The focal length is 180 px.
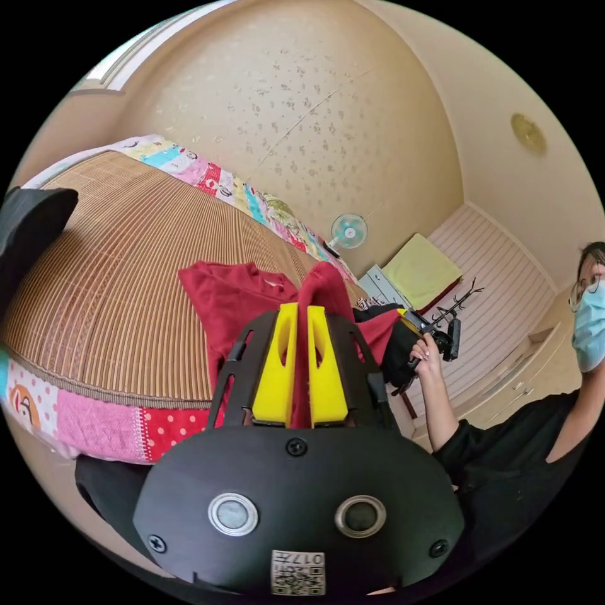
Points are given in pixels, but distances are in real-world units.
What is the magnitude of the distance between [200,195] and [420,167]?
7.896 ft

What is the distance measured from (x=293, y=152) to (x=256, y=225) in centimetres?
102.1

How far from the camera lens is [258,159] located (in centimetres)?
117.6

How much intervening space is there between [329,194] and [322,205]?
0.138m

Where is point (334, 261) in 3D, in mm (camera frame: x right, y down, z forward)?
(287, -450, 1657)

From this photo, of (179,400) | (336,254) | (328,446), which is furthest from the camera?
(336,254)

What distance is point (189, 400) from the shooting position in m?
0.198

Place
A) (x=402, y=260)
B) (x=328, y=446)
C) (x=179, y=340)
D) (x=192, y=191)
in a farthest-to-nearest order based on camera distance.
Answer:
(x=402, y=260), (x=192, y=191), (x=179, y=340), (x=328, y=446)

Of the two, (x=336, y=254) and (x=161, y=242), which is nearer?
(x=161, y=242)

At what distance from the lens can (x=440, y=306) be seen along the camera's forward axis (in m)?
2.210

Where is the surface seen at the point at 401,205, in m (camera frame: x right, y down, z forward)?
(1.285, -1.366, 1.924)

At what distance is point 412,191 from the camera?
177.4 cm

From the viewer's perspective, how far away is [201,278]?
30.7cm

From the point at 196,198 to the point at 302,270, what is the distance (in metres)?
0.600

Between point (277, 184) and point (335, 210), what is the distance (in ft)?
2.338

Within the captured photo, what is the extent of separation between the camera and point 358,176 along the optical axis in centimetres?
152.0

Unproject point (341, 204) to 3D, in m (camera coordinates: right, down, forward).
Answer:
(0.401, -1.144, 1.751)

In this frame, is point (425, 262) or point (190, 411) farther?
point (425, 262)

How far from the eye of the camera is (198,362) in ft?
0.811

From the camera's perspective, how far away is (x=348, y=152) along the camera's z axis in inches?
50.85

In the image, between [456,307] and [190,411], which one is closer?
[190,411]

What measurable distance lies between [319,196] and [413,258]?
1.742 meters

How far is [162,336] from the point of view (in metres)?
0.226
